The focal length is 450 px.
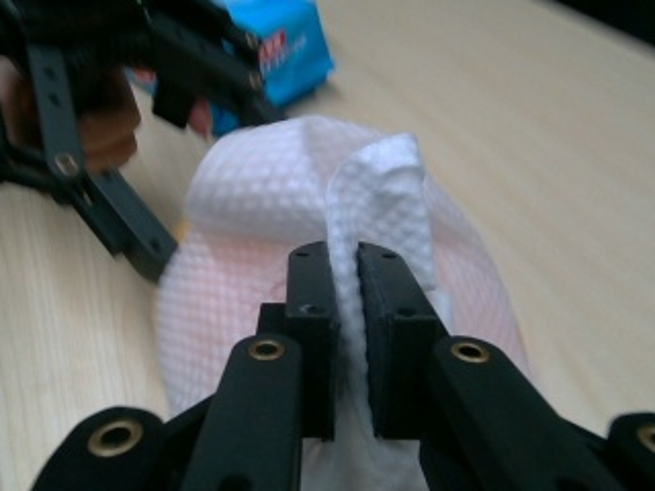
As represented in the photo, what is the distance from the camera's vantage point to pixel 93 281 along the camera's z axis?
0.772 ft

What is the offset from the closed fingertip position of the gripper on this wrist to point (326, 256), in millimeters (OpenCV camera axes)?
(-1, -4, -18)

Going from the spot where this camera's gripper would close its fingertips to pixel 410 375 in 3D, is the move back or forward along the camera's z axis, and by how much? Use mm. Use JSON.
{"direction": "back", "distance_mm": 38}

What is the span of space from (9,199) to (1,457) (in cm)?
16.6

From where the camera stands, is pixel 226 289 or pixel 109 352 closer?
pixel 226 289

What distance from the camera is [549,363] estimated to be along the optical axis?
22.6 centimetres

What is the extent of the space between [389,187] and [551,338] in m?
0.178

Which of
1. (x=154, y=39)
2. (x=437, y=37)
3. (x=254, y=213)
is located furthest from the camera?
(x=437, y=37)

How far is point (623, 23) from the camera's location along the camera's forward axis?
142.2 centimetres

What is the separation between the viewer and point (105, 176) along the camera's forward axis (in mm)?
134

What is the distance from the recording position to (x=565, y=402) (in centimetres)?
21.4

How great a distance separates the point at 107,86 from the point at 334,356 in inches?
7.41

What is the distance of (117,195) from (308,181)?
0.070 m

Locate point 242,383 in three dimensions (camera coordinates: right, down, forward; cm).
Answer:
(-1.2, 1.9, 6.1)

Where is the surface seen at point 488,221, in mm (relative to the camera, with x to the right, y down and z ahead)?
(101, -15, 289)

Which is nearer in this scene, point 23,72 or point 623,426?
point 623,426

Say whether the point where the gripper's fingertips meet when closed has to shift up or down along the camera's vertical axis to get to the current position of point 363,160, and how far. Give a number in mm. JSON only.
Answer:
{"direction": "up", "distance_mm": 25}

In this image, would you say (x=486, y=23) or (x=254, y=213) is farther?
(x=486, y=23)

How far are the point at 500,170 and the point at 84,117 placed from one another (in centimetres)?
26.6

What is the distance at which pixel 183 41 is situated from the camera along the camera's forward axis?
0.544 ft

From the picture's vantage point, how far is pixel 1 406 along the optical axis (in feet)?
0.617

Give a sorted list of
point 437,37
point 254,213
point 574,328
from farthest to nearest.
point 437,37, point 574,328, point 254,213

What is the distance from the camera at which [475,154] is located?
33.4 cm

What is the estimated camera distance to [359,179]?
100 millimetres

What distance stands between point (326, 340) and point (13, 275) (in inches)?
9.28

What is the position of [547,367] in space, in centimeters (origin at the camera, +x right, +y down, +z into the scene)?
(10.7, 6.0, 22.5)

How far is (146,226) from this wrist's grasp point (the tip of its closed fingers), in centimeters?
6.2
